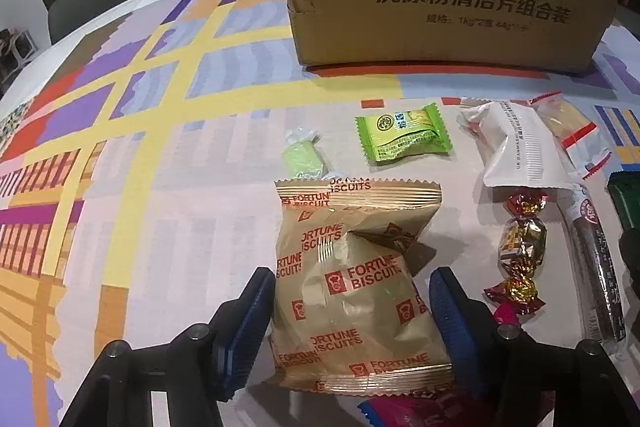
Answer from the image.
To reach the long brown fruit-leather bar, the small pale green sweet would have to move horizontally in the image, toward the right.
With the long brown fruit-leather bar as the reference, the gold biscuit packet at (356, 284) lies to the left in the picture.
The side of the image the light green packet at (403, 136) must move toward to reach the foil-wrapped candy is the right.
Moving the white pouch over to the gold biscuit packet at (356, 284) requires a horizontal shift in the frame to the left.
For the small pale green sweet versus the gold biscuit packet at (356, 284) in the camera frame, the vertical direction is up.
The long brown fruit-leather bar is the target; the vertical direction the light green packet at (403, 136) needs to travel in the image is down.
